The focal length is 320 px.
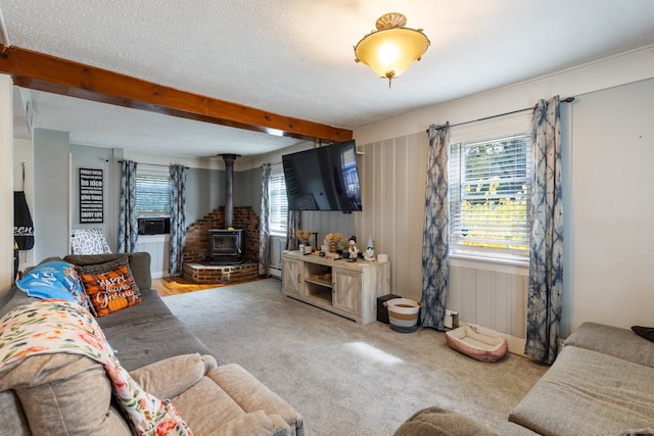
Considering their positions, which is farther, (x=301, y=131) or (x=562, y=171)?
(x=301, y=131)

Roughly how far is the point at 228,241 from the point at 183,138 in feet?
7.50

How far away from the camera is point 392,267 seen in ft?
12.7

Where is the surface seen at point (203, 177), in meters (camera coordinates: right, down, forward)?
(-2.59, -0.86, 6.66)

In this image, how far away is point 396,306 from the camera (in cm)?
338

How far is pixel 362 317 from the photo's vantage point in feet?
11.6

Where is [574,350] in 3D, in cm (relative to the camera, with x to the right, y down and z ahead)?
(152, 82, 195)

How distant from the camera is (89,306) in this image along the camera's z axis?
2475 mm

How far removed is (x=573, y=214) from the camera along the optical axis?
2.52m

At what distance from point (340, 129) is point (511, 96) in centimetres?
207

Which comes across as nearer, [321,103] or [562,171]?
[562,171]

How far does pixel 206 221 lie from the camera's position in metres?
6.71

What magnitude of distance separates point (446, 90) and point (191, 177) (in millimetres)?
5288

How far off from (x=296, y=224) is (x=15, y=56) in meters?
3.70

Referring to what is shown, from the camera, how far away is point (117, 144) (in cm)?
515

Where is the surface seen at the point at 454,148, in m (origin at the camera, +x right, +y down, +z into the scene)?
(1.32, -0.72, 3.29)

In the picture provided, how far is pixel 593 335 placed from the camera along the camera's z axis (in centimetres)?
211

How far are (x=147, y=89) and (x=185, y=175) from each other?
3.78 meters

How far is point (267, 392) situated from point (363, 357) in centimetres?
157

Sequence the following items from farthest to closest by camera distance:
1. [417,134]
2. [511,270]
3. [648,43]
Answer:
[417,134] → [511,270] → [648,43]

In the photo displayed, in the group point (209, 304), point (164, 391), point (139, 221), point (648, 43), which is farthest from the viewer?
point (139, 221)

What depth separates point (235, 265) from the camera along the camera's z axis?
5883 mm

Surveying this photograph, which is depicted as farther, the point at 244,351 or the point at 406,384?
the point at 244,351
